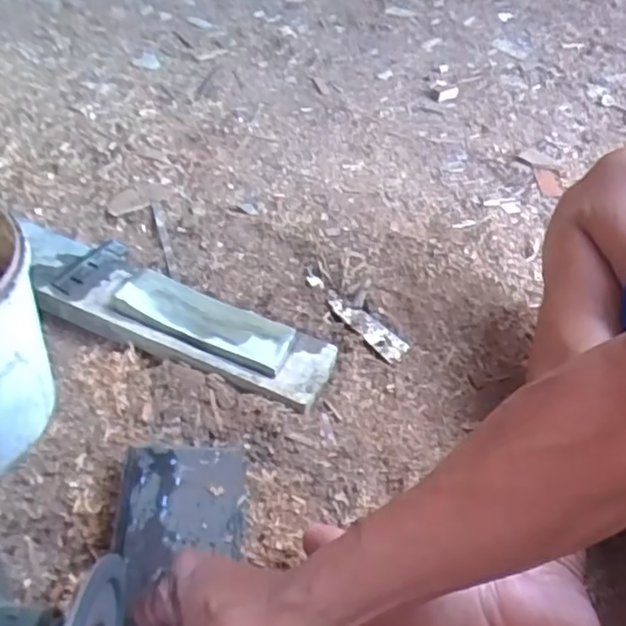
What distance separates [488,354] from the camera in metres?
0.690

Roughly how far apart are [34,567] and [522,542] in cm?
36.6

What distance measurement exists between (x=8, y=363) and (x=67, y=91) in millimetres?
652

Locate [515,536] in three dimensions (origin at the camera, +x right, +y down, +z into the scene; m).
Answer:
(0.105, 0.116, 0.344)

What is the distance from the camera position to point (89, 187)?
84.7cm

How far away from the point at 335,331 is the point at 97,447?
0.263 meters

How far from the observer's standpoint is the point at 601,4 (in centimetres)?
125.3

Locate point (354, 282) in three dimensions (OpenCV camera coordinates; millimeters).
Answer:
(46, -34, 734)

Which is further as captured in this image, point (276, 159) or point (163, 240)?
point (276, 159)

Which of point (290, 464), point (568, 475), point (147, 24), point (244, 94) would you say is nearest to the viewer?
point (568, 475)

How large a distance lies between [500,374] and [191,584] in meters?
0.399

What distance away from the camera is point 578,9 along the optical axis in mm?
1223

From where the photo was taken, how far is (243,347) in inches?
24.61

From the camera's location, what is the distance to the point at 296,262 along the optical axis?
30.62 inches

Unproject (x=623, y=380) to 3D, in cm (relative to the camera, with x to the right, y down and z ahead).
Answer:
(14.9, 3.3, 31.9)

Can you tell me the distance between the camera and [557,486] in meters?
0.333

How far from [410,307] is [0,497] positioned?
0.441 meters

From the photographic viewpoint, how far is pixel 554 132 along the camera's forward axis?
3.226 ft

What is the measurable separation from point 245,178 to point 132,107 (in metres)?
0.250

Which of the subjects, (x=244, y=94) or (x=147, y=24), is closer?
(x=244, y=94)

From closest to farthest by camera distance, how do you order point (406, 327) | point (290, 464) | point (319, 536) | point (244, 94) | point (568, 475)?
point (568, 475) → point (319, 536) → point (290, 464) → point (406, 327) → point (244, 94)

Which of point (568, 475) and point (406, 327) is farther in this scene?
point (406, 327)

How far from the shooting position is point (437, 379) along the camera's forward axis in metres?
0.662
